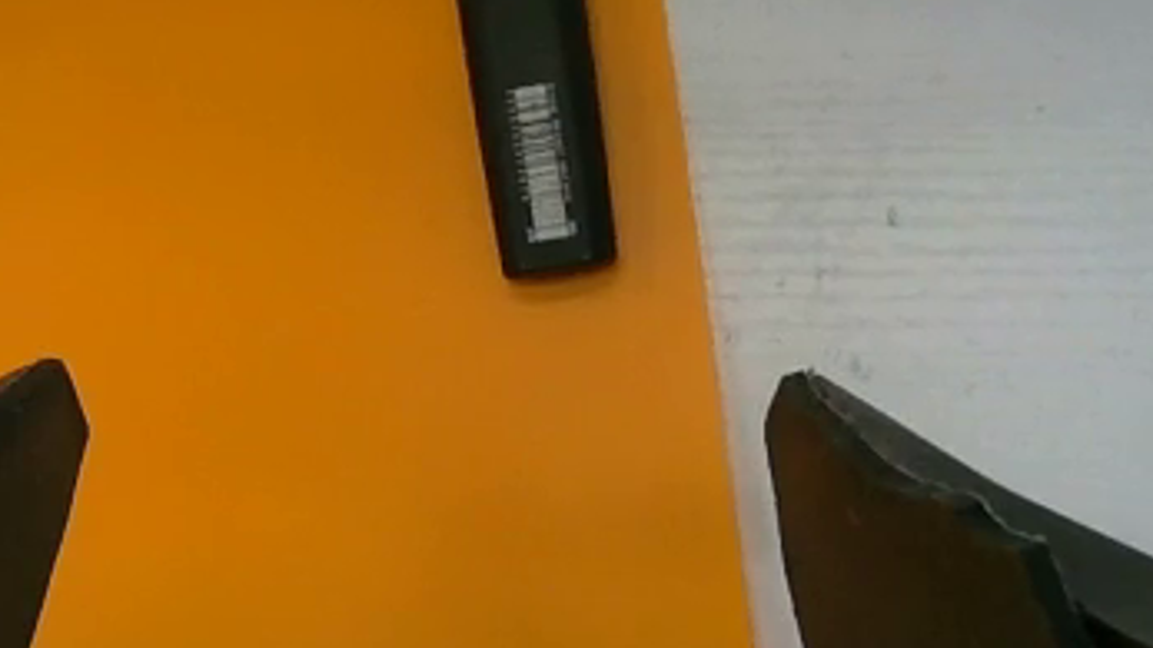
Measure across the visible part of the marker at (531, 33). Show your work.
True span ≈ 2.7 cm
Opposite edges: (461, 44), (590, 25)
Apparent span = √((590 − 461)² + (44 − 25)²) = 130 px
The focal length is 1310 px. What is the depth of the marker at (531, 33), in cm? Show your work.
Distance = focal length × true span ÷ apparent span = 1310 × 2.7 ÷ 130 = 27.2 cm
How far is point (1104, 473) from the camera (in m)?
0.246
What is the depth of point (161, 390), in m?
0.291
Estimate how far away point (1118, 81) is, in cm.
25.3
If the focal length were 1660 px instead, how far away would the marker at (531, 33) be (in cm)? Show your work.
Distance = focal length × true span ÷ apparent span = 1660 × 2.7 ÷ 130 = 34.5 cm
